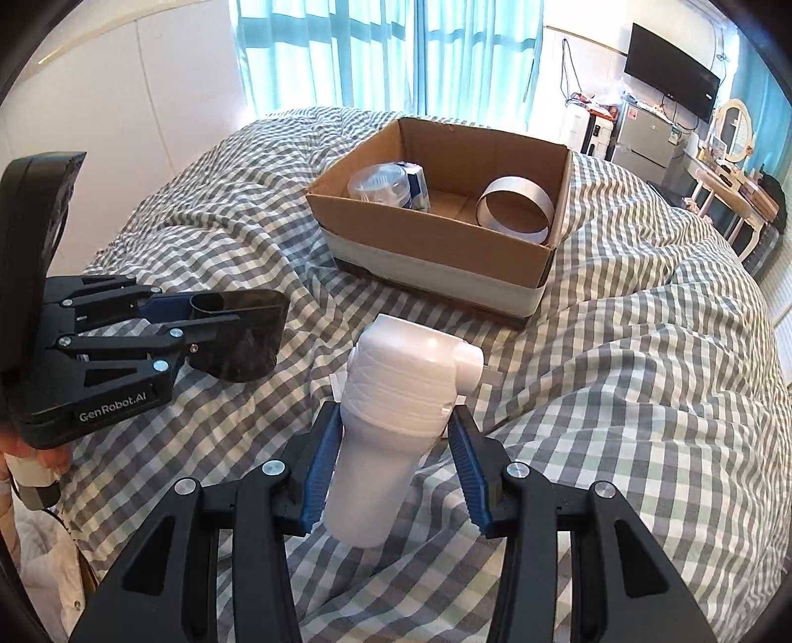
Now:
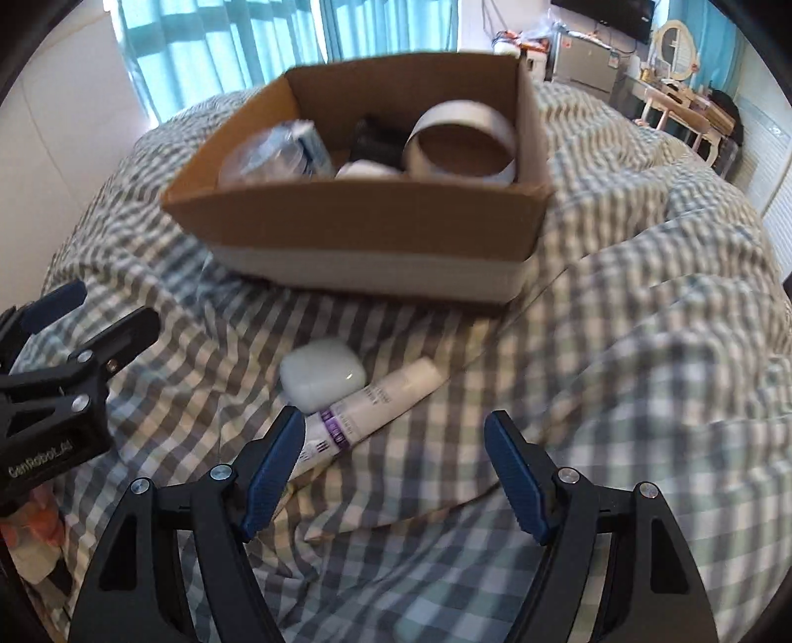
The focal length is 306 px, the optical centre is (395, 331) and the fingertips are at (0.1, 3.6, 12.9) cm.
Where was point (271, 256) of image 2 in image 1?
[373, 253]
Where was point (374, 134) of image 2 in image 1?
[458, 184]
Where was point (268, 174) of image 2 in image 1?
[384, 196]
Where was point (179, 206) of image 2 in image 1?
[317, 202]
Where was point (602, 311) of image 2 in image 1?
[586, 334]
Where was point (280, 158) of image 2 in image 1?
[395, 188]
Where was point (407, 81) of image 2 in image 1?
[487, 151]
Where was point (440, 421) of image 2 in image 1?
[468, 382]
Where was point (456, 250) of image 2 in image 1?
[498, 275]
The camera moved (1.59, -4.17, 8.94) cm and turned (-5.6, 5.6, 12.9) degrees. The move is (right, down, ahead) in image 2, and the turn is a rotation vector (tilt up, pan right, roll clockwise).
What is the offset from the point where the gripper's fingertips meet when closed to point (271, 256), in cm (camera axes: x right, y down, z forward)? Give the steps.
Same point in image 1: (373, 253)
Lens distortion: too large to triangulate
Depth ≈ 16.6 cm
Right of the camera ≈ -7.3 cm
Down from the camera ≈ -4.4 cm
Offset = (right, down, depth) - fingertips = (-7.3, -4.4, 16.6) - (0.1, 3.6, 12.9) = (-7.4, -8.0, 3.7) cm
Between the fingers? no
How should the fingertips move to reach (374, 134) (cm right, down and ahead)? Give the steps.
Same point in image 1: (458, 184)
Lens distortion: too large to triangulate
Depth ≈ 22.4 cm
Right of the camera ≈ -1.8 cm
Down from the camera ≈ -17.0 cm
Offset = (right, down, depth) - fingertips = (-1.8, -17.0, 22.4) - (0.1, 3.6, 12.9) = (-1.9, -20.6, 9.5) cm
Between the fingers? no
